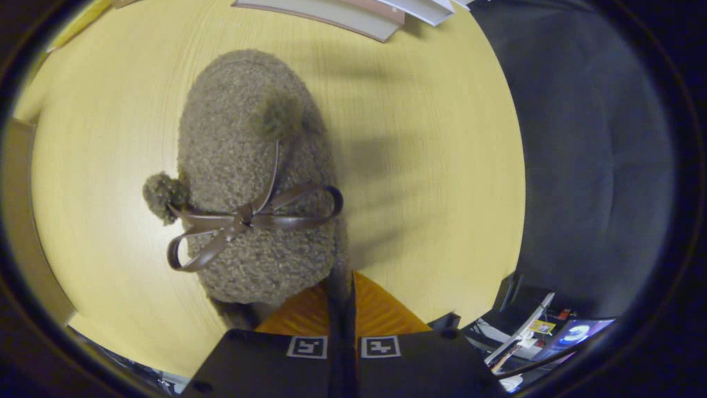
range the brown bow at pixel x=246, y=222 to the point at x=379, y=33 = 22cm
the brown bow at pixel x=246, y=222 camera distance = 8cm
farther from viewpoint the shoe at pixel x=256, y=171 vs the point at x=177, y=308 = the point at x=177, y=308
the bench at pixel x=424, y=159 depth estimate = 21cm
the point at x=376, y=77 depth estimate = 18cm
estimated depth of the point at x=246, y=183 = 8cm
